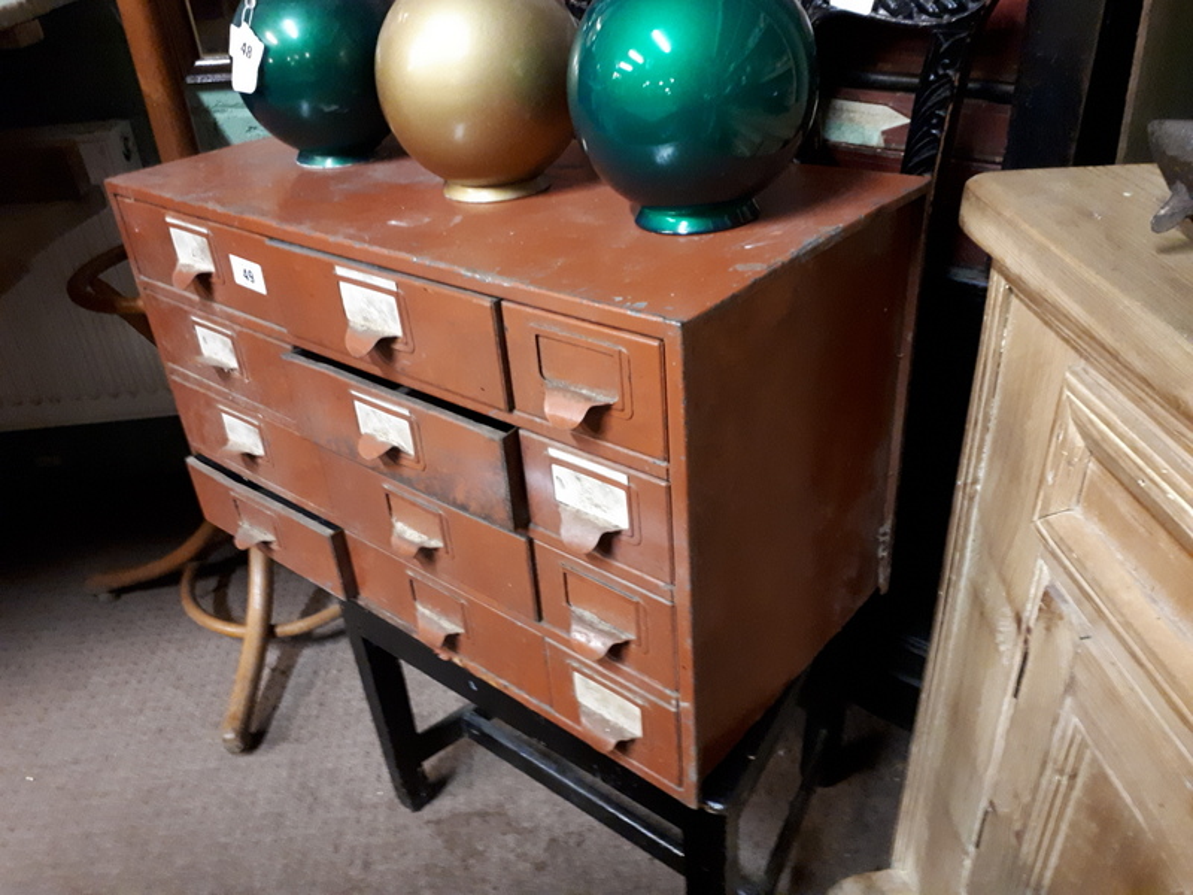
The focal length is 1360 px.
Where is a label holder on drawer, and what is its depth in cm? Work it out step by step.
Position in the image: (588, 500)
Endpoints: (570, 454), (600, 542)
Span in the image = √((600 - 570)² + (542 - 454)²) = 93 px
Physical span ≈ 7.6 cm
Distance from the camera = focal length · physical span / span in the image = 1360 · 7.6 / 93 = 111.1 cm
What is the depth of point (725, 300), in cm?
101.2
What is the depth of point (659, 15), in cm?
104.1
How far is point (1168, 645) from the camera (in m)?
0.846
